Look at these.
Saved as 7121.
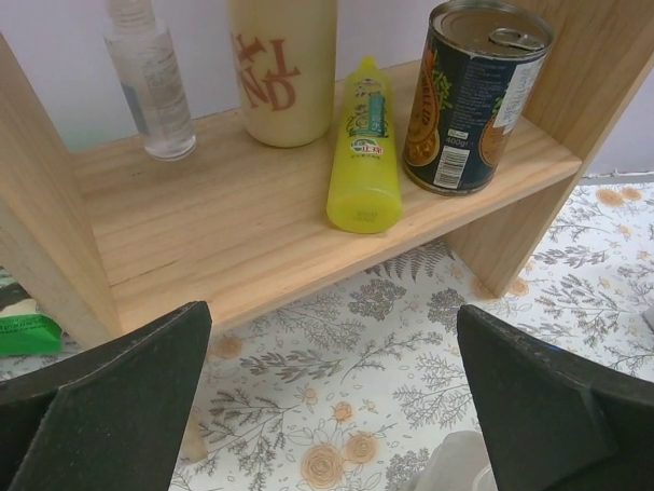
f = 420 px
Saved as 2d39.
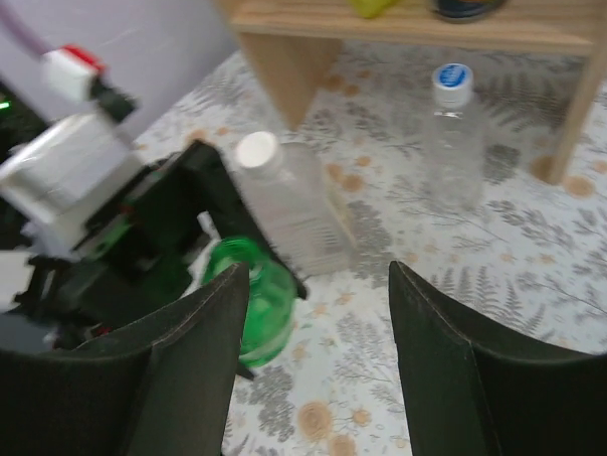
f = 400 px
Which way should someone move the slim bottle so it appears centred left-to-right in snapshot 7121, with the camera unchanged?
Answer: Right.
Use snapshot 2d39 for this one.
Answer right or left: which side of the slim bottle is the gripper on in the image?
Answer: Left.
